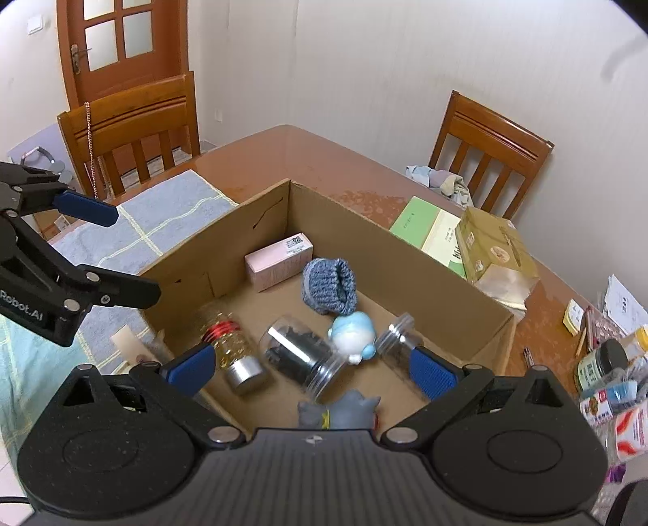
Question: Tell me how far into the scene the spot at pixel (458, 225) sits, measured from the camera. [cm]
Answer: About 43.6cm.

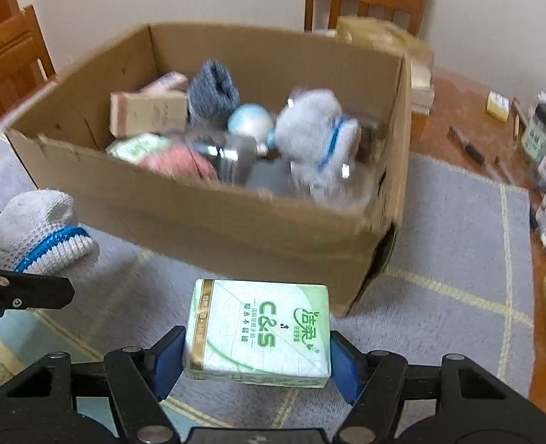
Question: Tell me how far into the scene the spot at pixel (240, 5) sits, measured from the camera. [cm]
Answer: About 109.1cm.

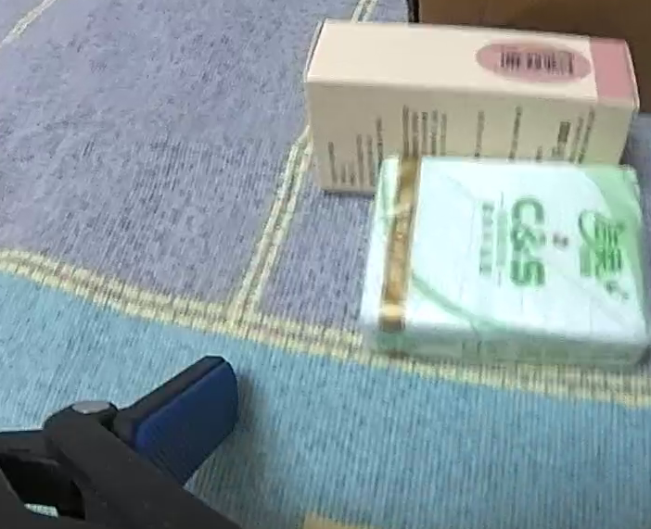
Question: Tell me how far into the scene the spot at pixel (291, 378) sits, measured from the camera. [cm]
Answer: About 16.2cm.

